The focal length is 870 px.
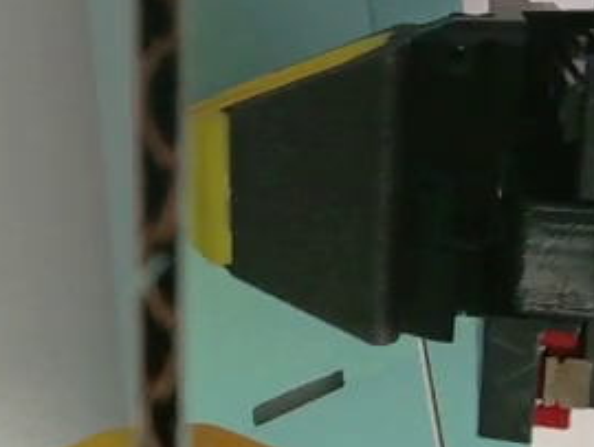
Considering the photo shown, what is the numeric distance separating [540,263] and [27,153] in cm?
12.2

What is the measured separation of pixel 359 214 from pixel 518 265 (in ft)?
0.089

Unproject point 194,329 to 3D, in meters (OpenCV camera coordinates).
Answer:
(-0.024, 0.025, 0.204)

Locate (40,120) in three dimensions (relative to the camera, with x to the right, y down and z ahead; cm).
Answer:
(-6.4, -2.6, 20.9)

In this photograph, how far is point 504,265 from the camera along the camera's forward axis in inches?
6.12

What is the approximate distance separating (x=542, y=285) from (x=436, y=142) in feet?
0.096

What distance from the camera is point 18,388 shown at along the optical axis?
208 millimetres

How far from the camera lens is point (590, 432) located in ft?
1.087

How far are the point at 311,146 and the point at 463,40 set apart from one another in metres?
0.032

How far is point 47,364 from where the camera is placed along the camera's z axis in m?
0.212

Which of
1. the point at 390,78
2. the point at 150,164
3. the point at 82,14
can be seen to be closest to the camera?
the point at 150,164

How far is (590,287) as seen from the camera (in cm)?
15.2

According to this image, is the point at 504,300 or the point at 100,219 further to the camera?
the point at 100,219

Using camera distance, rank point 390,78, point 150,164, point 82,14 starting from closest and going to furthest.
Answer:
point 150,164
point 390,78
point 82,14

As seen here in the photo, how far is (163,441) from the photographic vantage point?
61 mm

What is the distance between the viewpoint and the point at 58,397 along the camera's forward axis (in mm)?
214

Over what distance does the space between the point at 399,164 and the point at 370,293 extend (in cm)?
2.3

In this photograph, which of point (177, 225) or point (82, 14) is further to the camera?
point (82, 14)

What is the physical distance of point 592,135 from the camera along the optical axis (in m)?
0.146

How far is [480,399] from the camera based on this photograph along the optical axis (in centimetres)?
16.1

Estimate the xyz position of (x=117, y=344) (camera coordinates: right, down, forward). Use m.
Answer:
(-0.047, 0.032, 0.224)

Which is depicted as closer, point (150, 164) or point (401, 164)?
point (150, 164)
